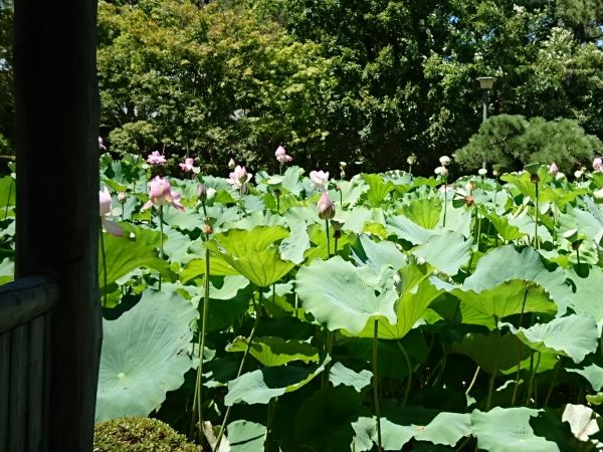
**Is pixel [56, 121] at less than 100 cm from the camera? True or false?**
False.

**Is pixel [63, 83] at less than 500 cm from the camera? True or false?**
True.

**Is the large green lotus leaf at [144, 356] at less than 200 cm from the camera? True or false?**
False.

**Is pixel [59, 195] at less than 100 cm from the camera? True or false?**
False.

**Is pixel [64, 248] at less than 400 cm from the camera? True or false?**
True.

